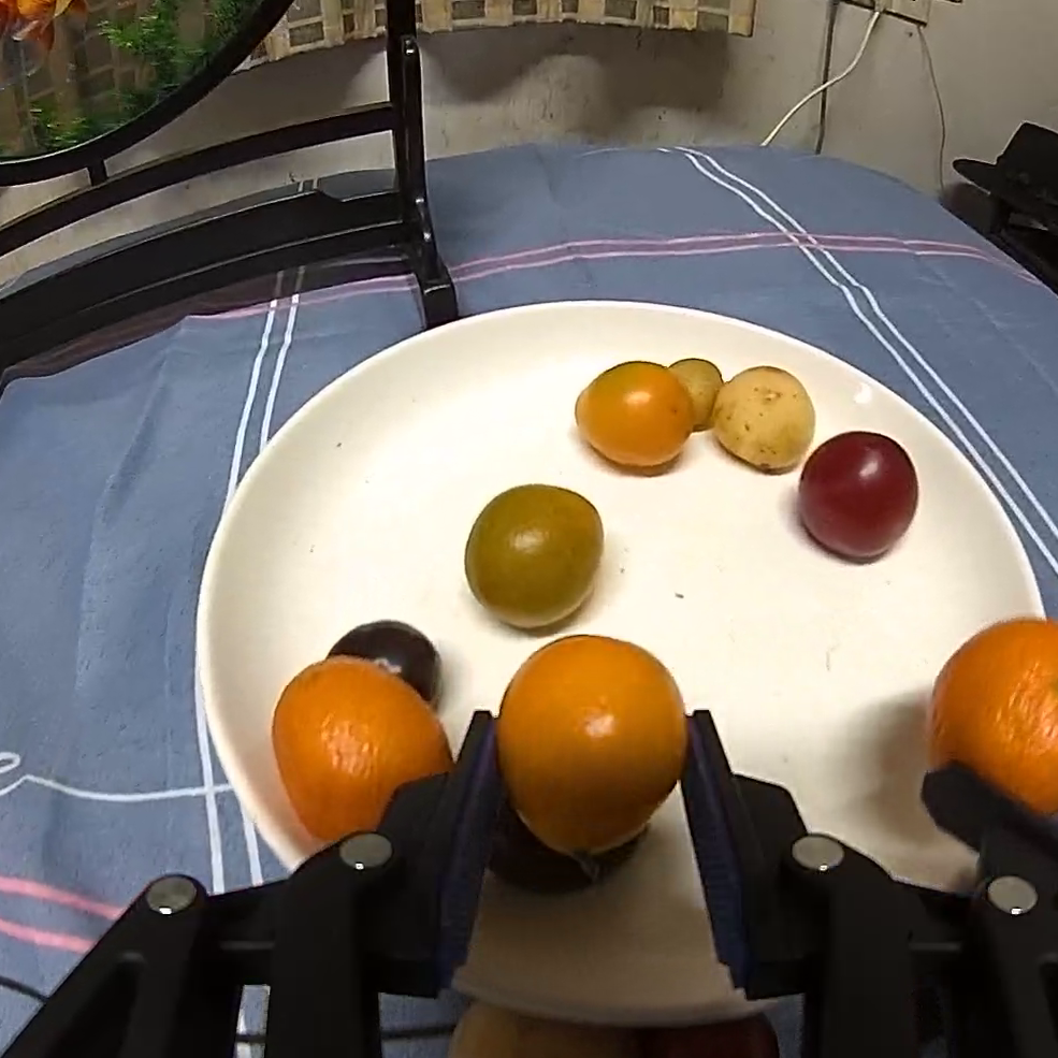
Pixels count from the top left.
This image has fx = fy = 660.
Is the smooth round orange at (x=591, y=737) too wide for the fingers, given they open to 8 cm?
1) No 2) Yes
1
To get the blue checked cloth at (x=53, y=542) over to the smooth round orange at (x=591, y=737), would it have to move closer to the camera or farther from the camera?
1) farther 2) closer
2
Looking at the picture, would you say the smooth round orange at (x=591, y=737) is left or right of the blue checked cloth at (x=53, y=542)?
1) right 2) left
1
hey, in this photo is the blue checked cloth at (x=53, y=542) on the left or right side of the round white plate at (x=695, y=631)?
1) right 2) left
2
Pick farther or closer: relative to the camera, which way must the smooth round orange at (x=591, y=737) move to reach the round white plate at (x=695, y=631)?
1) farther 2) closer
1
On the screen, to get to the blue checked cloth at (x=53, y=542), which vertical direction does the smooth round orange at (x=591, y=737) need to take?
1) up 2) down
1
